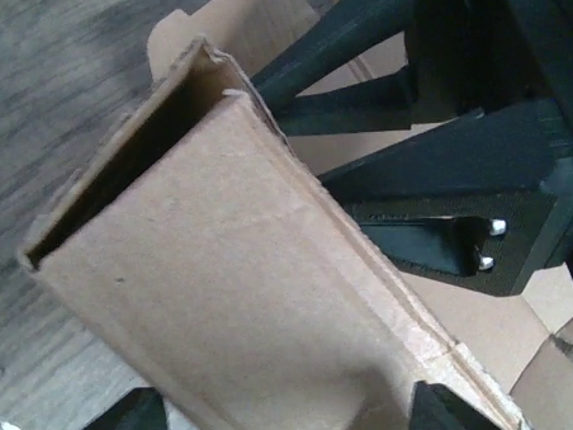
Which is nearest the camera out of the surface at (415, 105) and the surface at (127, 417)? Answer in a sentence.
It's the surface at (127, 417).
Tell me the distance between the camera and the surface at (342, 414). Tell me briefly.
Around 9 cm.
When you look at this picture and think about how far things are from the camera, which would you say is nearer, the surface at (421, 279) or the surface at (539, 28)? Tell me briefly.
The surface at (539, 28).
Is the surface at (3, 51) less than 32 cm from the camera?
yep
Estimate how far from the lens the surface at (270, 330) is. Answer in a sentence.
Its depth is about 9 cm.
Next, the distance between the surface at (270, 330) and the surface at (539, 28). Tell me briefly.
roughly 8 cm
Quick check: how far is the surface at (127, 417) from the surface at (3, 51)? Answer in a sentence.
The distance is about 14 cm.
